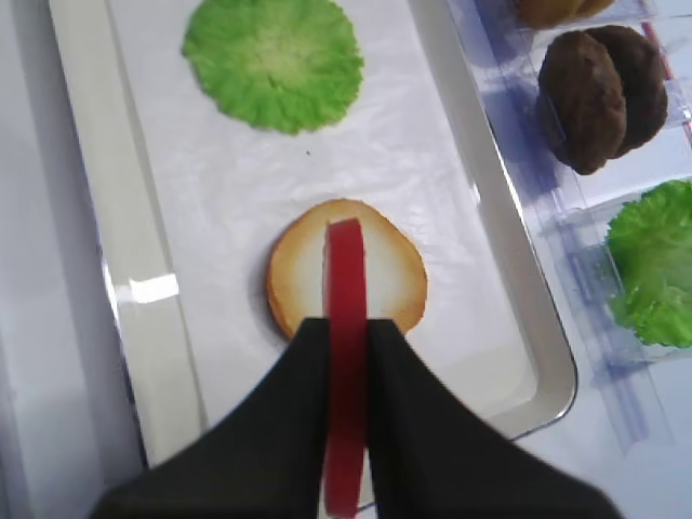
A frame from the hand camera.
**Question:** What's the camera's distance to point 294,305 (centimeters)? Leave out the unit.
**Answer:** 29.3

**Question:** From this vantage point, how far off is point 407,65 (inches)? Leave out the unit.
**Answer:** 14.7

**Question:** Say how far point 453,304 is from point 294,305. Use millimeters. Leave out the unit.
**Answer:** 110

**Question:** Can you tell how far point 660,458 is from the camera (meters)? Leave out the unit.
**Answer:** 0.371

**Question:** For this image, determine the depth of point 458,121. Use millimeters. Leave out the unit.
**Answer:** 371

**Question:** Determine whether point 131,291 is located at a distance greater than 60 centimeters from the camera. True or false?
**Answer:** False

